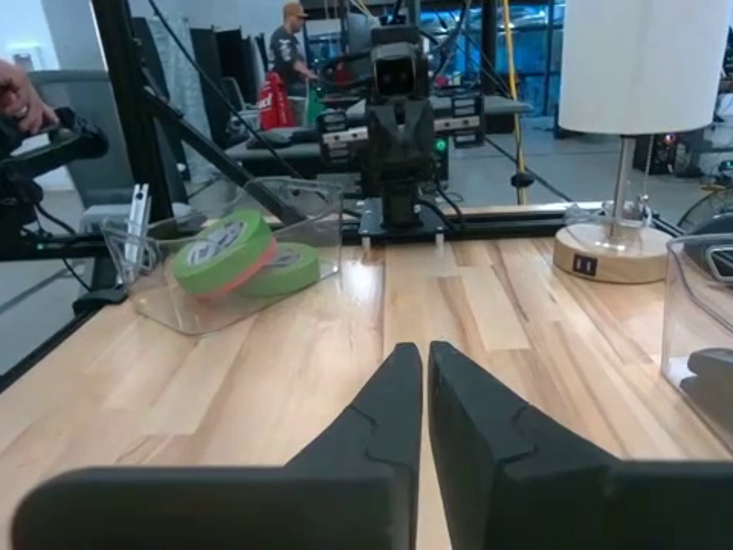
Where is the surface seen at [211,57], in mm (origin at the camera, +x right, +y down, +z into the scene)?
(-1733, -2442, 5584)

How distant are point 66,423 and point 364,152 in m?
0.39

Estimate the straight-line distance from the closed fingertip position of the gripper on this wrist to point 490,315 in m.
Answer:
0.42

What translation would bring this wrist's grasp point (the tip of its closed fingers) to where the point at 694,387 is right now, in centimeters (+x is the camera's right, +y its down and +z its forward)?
(23.0, 6.4, 25.0)

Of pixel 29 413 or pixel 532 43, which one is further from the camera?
pixel 532 43

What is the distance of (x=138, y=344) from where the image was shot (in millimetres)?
504

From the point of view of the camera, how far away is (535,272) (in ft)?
1.99

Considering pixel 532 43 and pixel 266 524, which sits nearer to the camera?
pixel 266 524

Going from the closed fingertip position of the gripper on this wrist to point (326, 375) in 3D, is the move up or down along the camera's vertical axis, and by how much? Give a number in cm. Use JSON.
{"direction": "down", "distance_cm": 6.8}

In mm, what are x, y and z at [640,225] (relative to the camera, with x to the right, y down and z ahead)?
(331, -60, 587)

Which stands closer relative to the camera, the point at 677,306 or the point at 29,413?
the point at 677,306

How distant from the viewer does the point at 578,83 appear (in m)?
0.52

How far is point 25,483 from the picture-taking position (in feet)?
1.10

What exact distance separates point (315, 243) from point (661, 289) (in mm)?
401

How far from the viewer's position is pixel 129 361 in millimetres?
473

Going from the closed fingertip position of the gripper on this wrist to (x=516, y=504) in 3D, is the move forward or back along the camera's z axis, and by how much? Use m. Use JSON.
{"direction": "back", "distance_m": 0.055}

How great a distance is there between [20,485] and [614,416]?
415mm

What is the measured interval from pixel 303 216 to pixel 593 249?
37.9cm

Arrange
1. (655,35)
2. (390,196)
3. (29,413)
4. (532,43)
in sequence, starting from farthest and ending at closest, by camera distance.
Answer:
(532,43)
(390,196)
(655,35)
(29,413)

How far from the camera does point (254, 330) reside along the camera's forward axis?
517 millimetres

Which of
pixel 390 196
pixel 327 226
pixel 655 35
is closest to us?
pixel 655 35

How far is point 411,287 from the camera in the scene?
58.8 cm

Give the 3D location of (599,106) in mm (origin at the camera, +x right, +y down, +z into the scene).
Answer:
(241, -174, 504)

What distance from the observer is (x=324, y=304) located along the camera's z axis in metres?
0.56

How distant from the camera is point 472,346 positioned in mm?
458

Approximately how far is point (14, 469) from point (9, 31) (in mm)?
5617

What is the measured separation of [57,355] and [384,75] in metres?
0.44
